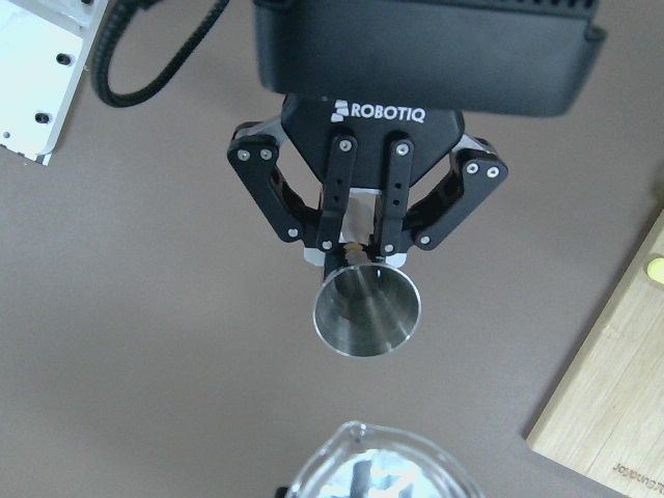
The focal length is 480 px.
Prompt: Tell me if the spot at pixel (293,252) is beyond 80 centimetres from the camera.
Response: No.

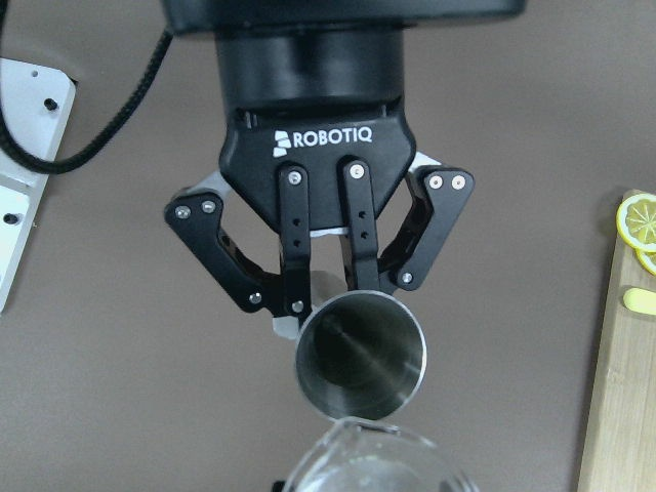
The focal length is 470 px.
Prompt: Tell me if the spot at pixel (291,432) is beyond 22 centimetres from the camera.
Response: Yes.

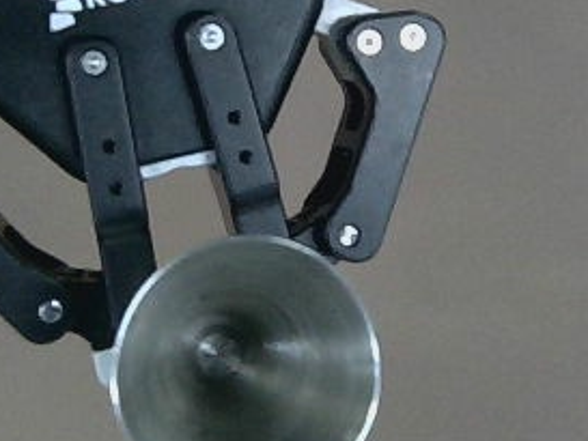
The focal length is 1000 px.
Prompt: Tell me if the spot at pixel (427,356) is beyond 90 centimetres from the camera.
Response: No.

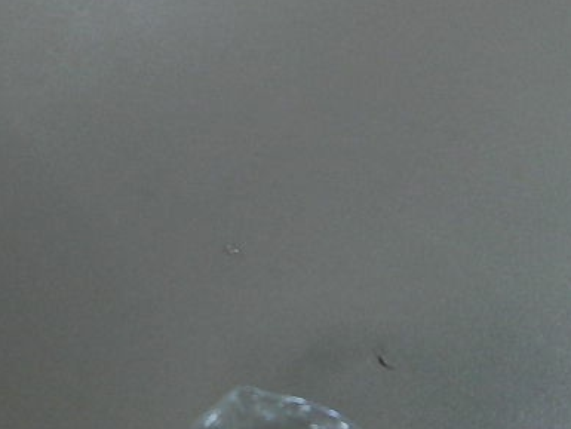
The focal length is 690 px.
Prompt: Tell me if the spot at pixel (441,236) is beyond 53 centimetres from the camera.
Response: No.

